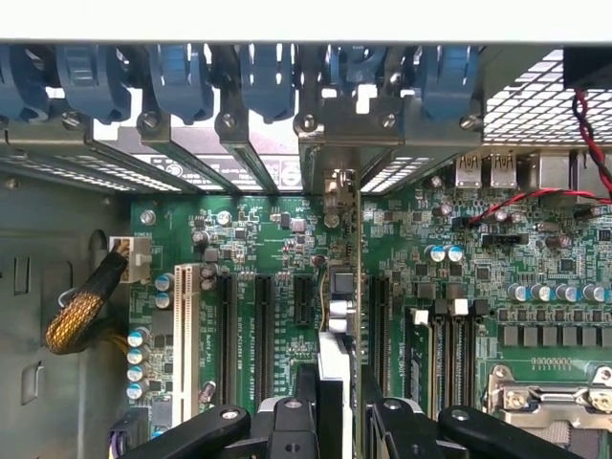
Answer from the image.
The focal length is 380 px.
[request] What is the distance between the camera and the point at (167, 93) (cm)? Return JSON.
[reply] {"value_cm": 8.4}
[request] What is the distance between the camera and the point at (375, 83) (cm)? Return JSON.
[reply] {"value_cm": 9.3}
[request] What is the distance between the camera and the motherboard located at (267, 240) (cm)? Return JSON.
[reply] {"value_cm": 20.7}
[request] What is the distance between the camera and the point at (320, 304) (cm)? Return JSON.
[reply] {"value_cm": 20.4}
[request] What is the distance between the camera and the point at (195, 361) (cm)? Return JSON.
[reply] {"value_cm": 20.0}
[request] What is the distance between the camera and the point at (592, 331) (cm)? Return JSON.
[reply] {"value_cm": 19.7}
